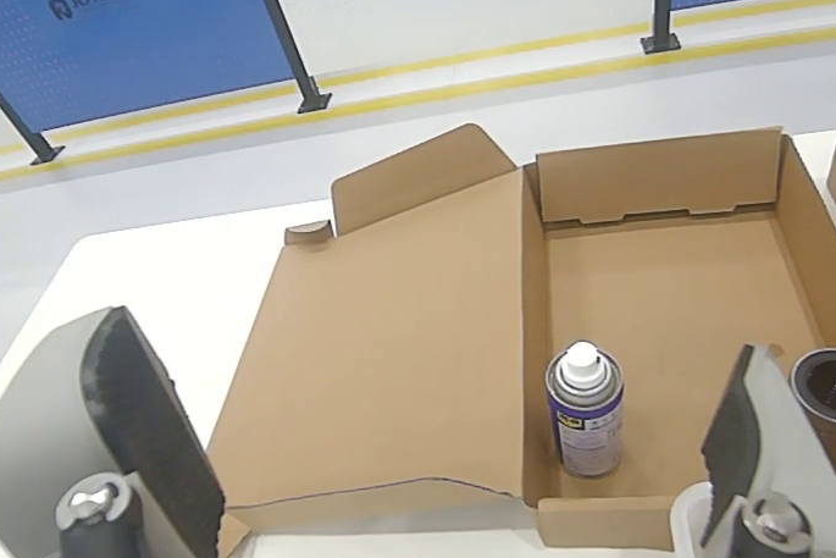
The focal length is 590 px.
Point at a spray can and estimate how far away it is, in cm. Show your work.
Location: (583, 382)
Edge pixels: (549, 409), (620, 409)
Apparent span = 620 - 549 = 71 px
True span ~ 4.0 cm
Depth = focal length * true span / apparent span = 590 * 4.0 / 71 = 33.2 cm
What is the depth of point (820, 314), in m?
0.422
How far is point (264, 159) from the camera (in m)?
2.289
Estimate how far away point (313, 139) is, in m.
2.308
